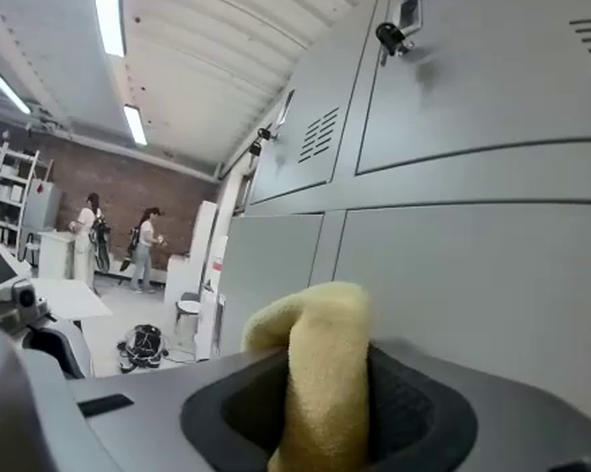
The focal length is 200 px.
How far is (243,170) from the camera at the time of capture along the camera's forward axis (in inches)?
154.56

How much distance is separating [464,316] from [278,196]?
0.27 meters

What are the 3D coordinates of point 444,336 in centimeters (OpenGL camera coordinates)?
(7.1, -5.0, -7.6)

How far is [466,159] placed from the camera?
84mm

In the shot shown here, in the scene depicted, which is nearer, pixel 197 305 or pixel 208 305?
pixel 208 305

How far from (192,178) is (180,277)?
2372mm

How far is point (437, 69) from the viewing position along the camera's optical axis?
108mm

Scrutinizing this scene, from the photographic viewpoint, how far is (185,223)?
184.68 inches

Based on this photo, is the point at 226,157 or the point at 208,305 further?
the point at 226,157

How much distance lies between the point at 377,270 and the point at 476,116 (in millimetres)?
115

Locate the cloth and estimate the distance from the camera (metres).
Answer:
[319,407], 0.073 metres

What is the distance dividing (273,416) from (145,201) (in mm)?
5478

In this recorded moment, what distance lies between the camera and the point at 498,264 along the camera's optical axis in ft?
0.20

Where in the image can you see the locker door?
(572, 278)

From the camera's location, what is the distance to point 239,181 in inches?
162.65

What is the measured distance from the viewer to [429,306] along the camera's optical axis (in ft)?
0.28

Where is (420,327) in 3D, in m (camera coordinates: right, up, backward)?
(0.064, -0.049, -0.088)

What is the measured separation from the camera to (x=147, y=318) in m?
2.88

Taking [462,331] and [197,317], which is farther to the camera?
[197,317]
